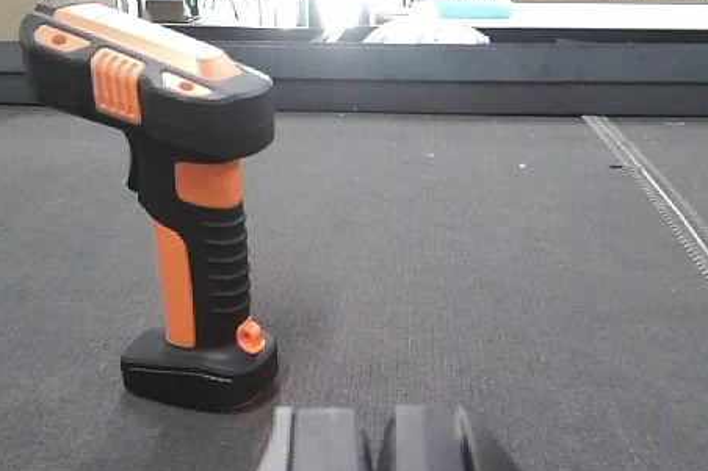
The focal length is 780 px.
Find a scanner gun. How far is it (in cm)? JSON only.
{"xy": [176, 201], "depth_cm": 33.9}
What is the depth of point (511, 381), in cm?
39.8
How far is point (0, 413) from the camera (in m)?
0.370
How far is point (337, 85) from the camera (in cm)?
93.9
